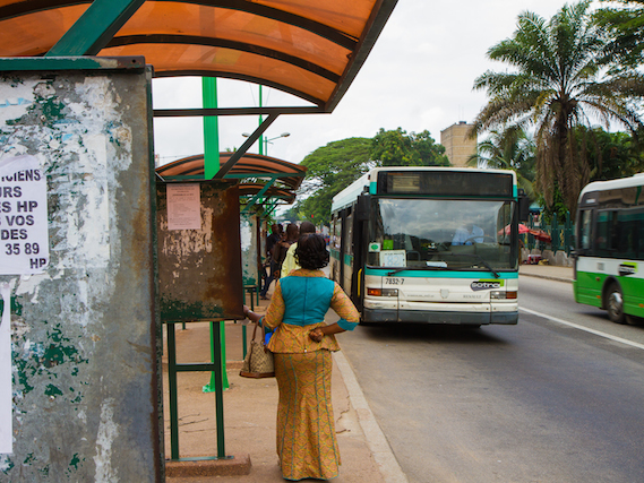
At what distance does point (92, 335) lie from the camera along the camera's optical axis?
1.94 m

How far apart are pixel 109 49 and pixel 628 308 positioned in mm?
10501

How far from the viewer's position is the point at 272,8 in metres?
3.51

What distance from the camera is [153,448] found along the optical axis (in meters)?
1.95

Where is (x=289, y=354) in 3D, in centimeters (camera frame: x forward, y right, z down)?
(393, -21, 74)

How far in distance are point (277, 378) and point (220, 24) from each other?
2348 millimetres

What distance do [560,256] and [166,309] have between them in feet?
96.1

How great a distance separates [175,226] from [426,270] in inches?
242

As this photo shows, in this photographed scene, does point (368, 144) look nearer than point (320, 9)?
No

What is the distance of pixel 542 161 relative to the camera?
93.1 feet

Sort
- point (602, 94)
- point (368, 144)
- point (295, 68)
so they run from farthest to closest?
point (368, 144) → point (602, 94) → point (295, 68)

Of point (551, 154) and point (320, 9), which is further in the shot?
point (551, 154)

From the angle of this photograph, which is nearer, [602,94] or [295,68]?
[295,68]

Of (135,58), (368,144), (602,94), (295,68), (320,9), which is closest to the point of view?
(135,58)

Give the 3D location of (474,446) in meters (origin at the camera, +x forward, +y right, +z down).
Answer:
(5.04, 1.27, 1.70)

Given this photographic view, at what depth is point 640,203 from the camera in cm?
1081

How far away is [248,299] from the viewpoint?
15.4 m

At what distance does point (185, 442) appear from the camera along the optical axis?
471cm

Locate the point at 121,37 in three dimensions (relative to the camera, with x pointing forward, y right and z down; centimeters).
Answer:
(396, -132, -134)

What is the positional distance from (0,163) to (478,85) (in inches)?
1161

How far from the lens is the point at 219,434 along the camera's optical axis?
409 cm

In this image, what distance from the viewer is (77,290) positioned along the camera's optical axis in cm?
194

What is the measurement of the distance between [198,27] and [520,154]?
150 ft
